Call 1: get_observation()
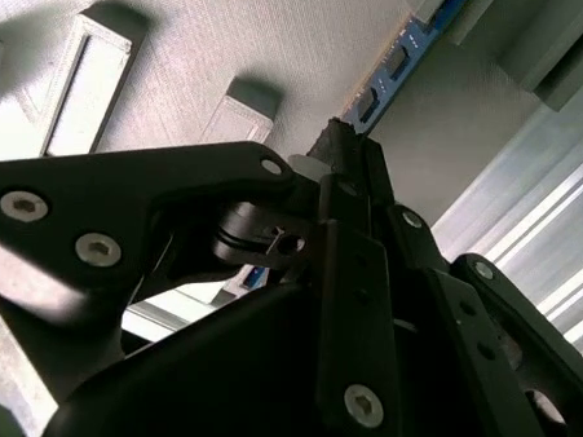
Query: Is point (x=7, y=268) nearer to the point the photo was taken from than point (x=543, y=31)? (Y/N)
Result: Y.
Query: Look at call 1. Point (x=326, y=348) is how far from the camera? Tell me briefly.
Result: 7.4 cm, roughly.
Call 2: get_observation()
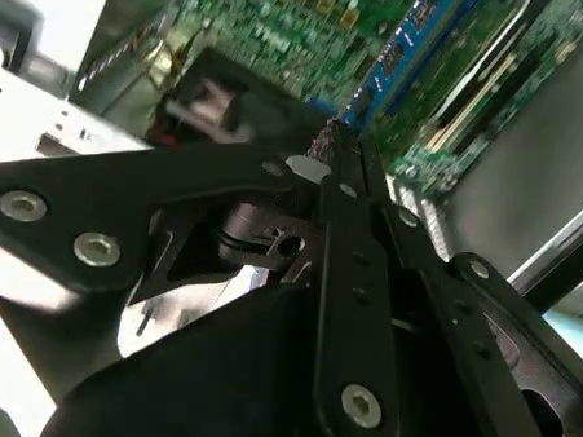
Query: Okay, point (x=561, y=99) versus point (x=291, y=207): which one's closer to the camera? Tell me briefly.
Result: Point (x=291, y=207) is nearer.
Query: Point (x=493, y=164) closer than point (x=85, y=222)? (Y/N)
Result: N.
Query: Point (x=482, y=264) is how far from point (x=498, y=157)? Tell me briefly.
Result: About 26.7 cm, straight-line.
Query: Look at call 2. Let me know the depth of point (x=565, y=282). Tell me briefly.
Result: It's roughly 25.4 cm from the lens.
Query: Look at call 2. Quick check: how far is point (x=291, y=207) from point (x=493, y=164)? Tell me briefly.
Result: It's about 29.3 cm.
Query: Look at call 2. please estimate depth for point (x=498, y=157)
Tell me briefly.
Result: 36.6 cm from the camera.
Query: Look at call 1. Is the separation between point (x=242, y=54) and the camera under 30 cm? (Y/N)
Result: Y.
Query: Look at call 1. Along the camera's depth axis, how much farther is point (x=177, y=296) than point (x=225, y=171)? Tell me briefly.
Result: My estimate is 12.3 cm.
